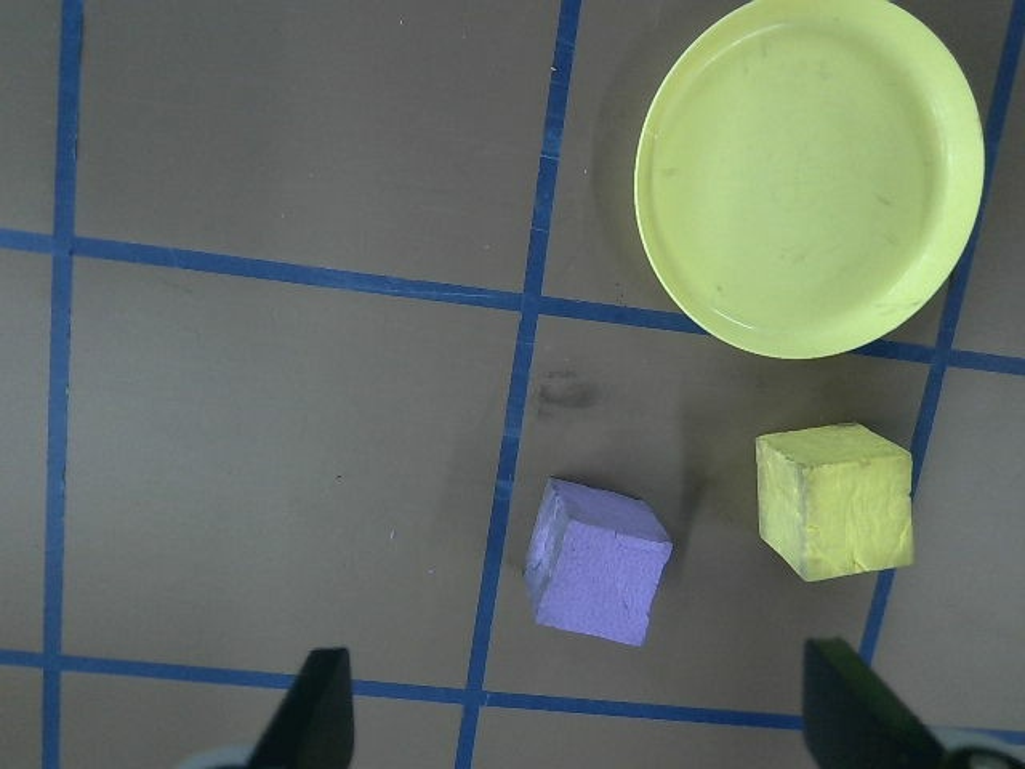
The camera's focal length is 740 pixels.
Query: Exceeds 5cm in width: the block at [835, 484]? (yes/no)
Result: Yes
